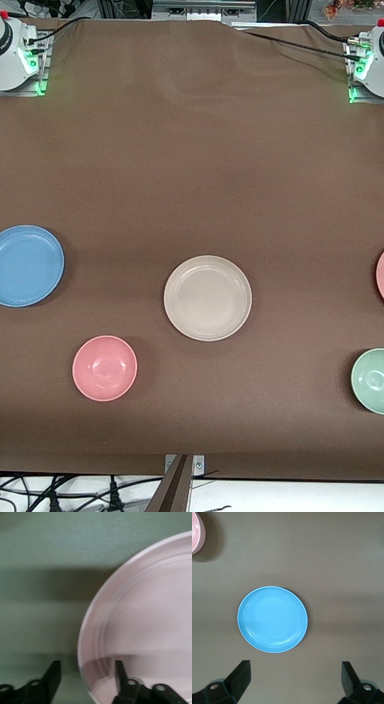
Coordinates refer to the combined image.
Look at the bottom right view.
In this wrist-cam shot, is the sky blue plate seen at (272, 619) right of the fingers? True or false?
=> false
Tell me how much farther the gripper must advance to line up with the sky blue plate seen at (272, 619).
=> 29.8 centimeters
